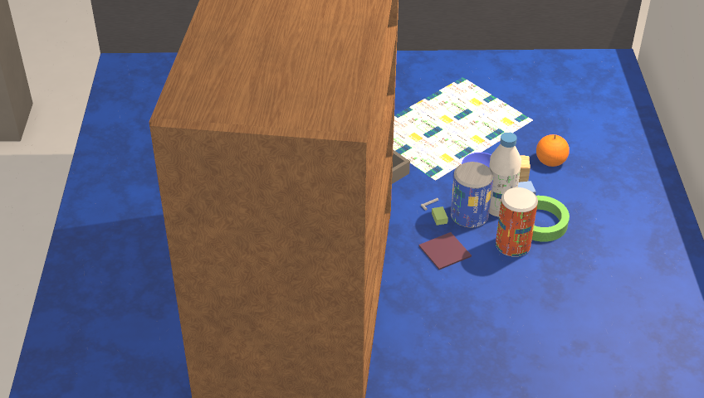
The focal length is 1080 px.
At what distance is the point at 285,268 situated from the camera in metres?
1.52

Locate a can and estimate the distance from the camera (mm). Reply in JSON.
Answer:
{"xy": [471, 194], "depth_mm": 2023}

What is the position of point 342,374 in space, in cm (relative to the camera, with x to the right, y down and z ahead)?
(-1.5, 27.0, 166.7)

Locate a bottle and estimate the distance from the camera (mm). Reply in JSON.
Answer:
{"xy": [504, 169], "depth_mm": 2027}

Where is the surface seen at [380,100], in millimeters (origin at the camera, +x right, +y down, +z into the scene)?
(44, -150, 1653)

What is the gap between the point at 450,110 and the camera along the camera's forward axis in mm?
2358

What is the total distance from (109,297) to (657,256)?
1014 millimetres

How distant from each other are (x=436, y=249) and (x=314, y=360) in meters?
0.47

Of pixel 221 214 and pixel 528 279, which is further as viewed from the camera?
pixel 528 279

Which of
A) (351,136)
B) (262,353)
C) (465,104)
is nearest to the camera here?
(351,136)

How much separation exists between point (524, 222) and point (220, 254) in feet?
2.19

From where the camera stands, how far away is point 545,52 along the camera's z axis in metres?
2.52

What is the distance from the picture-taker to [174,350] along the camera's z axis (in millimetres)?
1858

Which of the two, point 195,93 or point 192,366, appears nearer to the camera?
point 195,93

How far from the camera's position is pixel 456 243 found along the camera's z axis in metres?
2.05

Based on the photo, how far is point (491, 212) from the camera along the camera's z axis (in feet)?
6.92

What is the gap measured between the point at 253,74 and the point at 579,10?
1.27 meters

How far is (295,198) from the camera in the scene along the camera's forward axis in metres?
1.43

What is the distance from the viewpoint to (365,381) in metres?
1.79
